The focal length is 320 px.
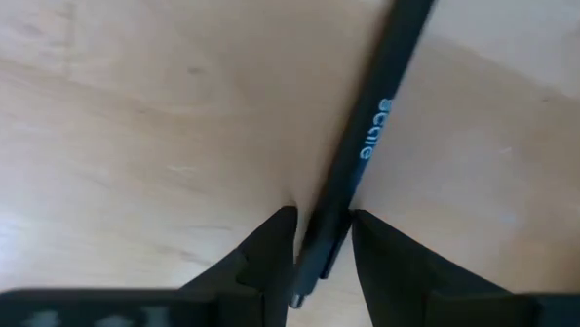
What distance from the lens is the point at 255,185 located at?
0.334 ft

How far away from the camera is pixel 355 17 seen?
8.1 cm

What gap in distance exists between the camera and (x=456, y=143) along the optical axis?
0.319 feet

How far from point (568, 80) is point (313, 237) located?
8.9cm

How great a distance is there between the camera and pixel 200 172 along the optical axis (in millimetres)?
99

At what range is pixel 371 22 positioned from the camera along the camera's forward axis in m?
0.081

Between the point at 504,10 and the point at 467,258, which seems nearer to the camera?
the point at 504,10

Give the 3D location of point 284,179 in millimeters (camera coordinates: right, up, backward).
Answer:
(-2, -5, -101)

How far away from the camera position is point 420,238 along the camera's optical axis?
0.114m

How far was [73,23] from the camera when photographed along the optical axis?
3.13 inches

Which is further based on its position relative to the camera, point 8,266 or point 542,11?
point 8,266

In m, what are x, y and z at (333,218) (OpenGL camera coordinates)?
(0.014, -0.017, -0.099)

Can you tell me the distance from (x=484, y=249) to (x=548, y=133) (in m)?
0.047

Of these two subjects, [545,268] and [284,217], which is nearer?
[284,217]

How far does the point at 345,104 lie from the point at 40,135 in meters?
0.089

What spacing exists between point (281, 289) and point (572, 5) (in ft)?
0.339

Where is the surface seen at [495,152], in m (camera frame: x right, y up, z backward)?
(0.066, 0.003, -0.099)

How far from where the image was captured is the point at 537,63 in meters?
0.087

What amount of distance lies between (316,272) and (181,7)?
8.9 cm

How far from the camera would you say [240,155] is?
0.097 metres

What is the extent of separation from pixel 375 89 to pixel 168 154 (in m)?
0.063
